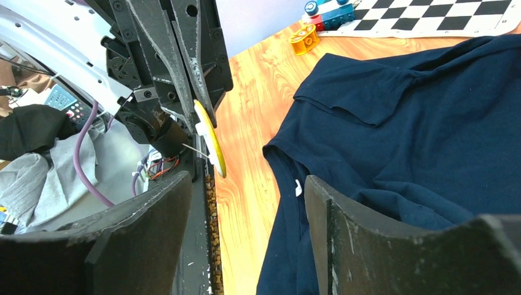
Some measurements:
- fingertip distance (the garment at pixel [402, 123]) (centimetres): 27
